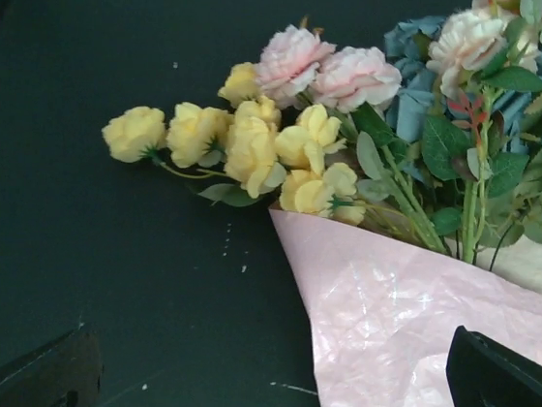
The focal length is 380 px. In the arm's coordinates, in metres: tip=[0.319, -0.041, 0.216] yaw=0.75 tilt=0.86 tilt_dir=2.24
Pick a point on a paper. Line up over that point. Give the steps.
Paper: at (386, 301)
Going straight down, the gripper lands at: (252, 373)
Gap right in the picture ~ 0.088 m
Gap up in the picture ~ 0.044 m
Picture right, in the arm's axes = (cos(yaw), sin(yaw)) = (cos(0.75), sin(0.75)) = (0.732, 0.682)
Picture up, in the arm's axes = (-sin(yaw), cos(yaw)) = (-0.682, 0.732)
Move = gap right * picture right + gap up * picture up = 0.088 * (0.732, 0.682) + 0.044 * (-0.682, 0.732) = (0.034, 0.092) m
Target = tip + move = (0.319, -0.041) + (0.034, 0.092) = (0.353, 0.051) m
Length of the move = sqrt(0.034**2 + 0.092**2) = 0.098 m
Lined up before moving (within 0.02 m)? 0.098 >= 0.02, so no
